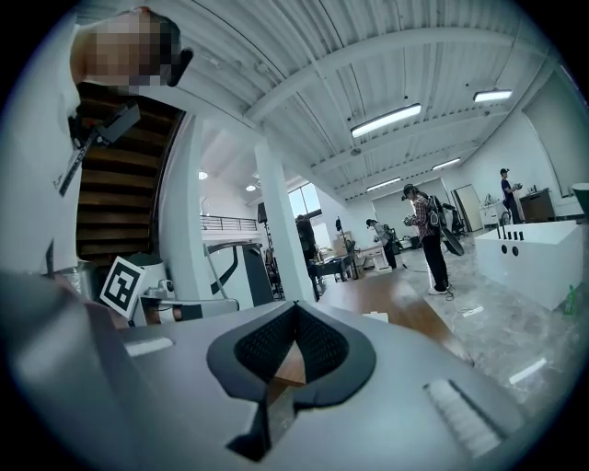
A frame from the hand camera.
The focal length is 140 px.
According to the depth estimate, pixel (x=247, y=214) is 790.5 cm from the camera.
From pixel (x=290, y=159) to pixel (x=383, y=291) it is 227.8 cm.
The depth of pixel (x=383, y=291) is 71.7 cm.
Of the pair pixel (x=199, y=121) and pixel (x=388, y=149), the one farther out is pixel (x=388, y=149).
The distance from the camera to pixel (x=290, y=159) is 220.8 cm.
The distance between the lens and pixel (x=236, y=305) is 17.0 cm.
